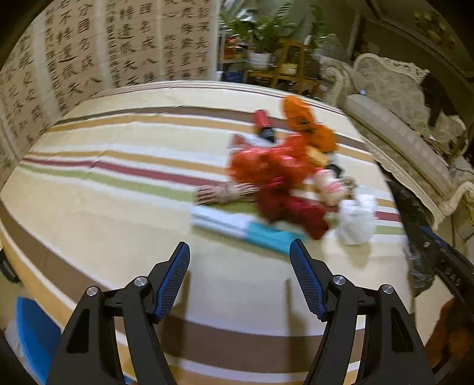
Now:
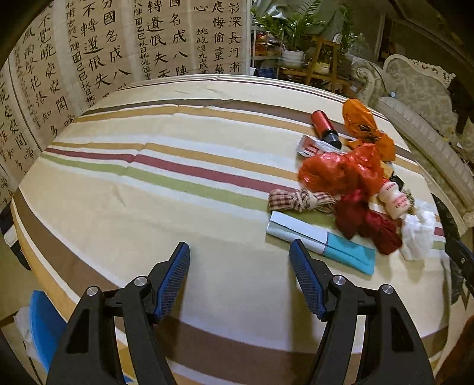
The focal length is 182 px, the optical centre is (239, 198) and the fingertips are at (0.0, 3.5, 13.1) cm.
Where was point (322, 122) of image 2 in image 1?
[260, 119]
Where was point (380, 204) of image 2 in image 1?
[316, 192]
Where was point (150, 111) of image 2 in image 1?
[111, 120]
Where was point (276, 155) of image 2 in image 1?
[212, 153]
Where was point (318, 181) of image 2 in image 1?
[241, 173]
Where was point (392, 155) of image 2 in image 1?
[332, 145]
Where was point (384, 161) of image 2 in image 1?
[324, 151]
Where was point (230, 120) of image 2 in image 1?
[178, 125]
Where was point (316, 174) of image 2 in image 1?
[240, 167]
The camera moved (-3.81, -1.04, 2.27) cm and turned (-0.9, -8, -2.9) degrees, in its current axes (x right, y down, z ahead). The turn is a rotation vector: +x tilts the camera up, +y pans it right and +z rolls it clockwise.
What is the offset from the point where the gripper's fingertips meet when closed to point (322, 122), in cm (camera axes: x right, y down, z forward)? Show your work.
In image 1: (260, 119)
Lens distortion: too large to triangulate
Depth ≈ 19.9 cm
Right of the camera ≈ 10.5 cm
Down from the camera ≈ -9.7 cm
Offset = (right, down, depth) - fingertips = (10.5, -9.7, 19.9) - (0.0, 3.5, 13.1) = (10.5, -13.2, 6.8) cm
Is that point where the fingertips would close? no
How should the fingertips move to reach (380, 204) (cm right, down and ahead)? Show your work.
In image 1: (316, 192)
Lens distortion: too large to triangulate
Depth ≈ 14.4 cm
Right of the camera ≈ 14.5 cm
Down from the camera ≈ 0.6 cm
Offset = (right, down, depth) - fingertips = (14.5, 0.6, 14.4) - (0.0, 3.5, 13.1) = (14.5, -2.9, 1.3) cm
Is that point where the fingertips would close? no
